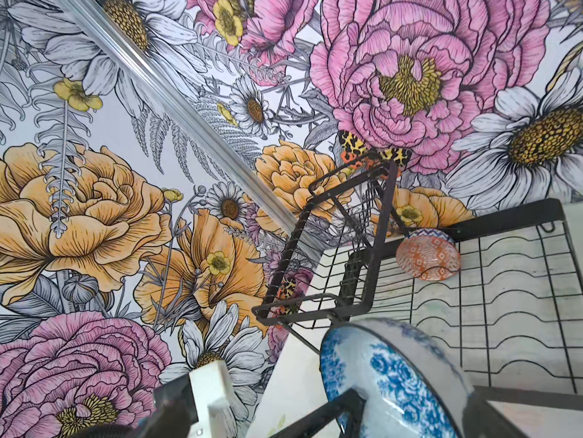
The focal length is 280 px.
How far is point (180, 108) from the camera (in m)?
0.663
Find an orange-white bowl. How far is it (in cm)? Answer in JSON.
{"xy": [428, 254], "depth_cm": 50.4}
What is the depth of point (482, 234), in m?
0.531
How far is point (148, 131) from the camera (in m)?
0.629
